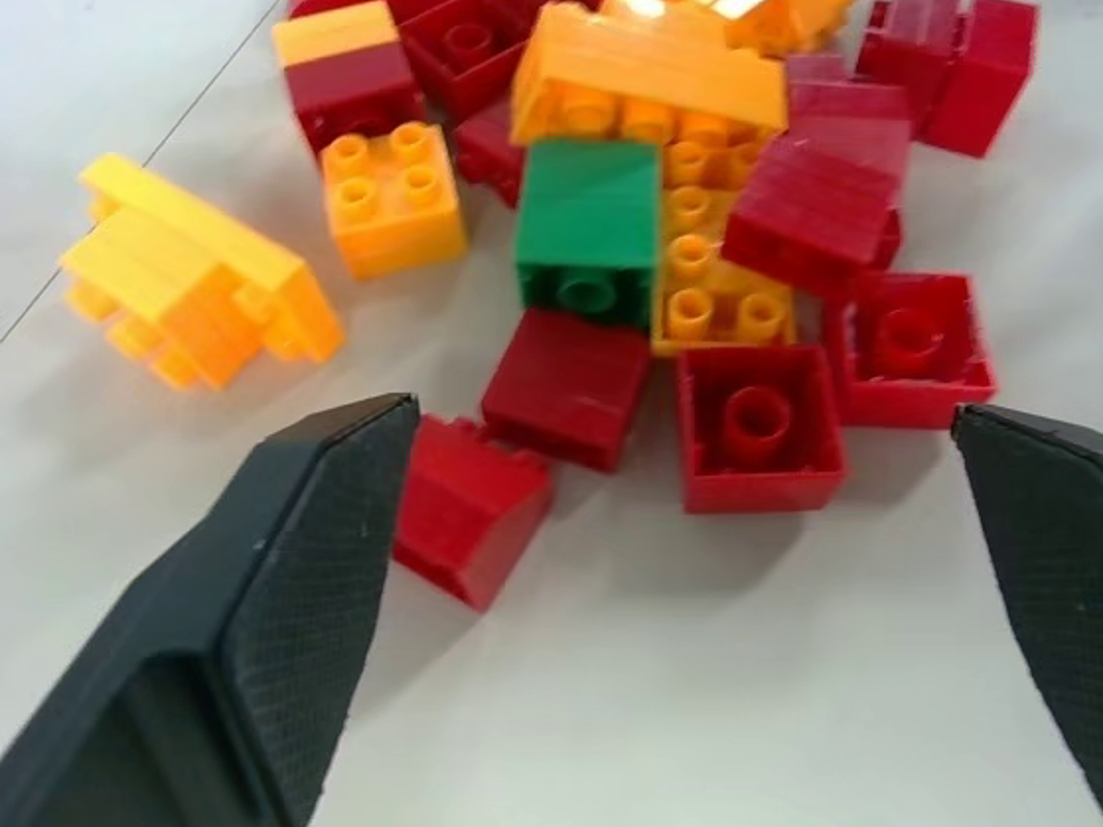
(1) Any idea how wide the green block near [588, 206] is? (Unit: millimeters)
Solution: 29 millimeters
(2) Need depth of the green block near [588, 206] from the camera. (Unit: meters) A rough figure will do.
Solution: 0.16 meters
